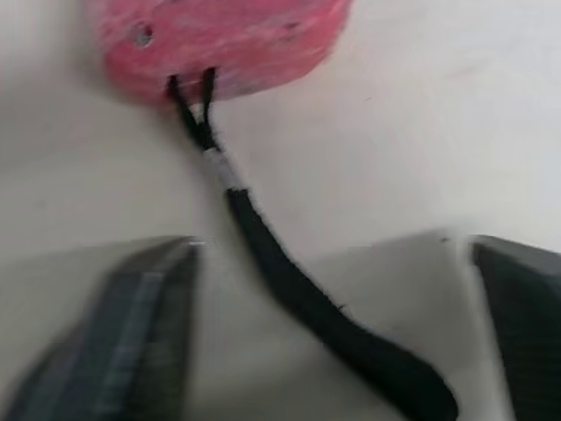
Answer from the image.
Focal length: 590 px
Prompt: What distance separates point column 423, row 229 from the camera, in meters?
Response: 0.114 meters.

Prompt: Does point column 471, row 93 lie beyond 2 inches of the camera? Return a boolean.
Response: True

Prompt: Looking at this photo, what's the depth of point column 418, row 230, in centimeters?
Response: 11.3 centimeters.

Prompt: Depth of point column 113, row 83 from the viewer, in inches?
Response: 4.8 inches.

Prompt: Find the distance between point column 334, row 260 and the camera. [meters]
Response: 0.108 meters.

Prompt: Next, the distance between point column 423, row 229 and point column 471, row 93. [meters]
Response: 0.040 meters.

